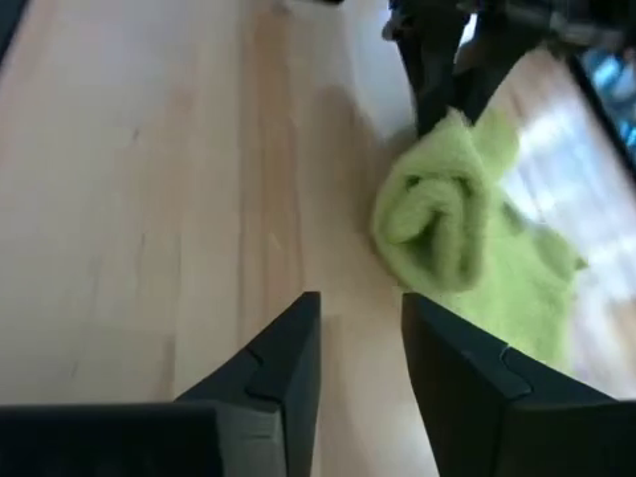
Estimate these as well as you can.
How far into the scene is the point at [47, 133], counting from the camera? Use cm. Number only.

12.1

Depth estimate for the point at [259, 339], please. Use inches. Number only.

3.1

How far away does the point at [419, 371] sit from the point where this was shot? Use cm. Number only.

9.2

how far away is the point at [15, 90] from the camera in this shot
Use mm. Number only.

121

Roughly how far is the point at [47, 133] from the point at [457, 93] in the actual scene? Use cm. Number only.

17.6

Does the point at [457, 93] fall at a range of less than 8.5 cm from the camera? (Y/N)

N

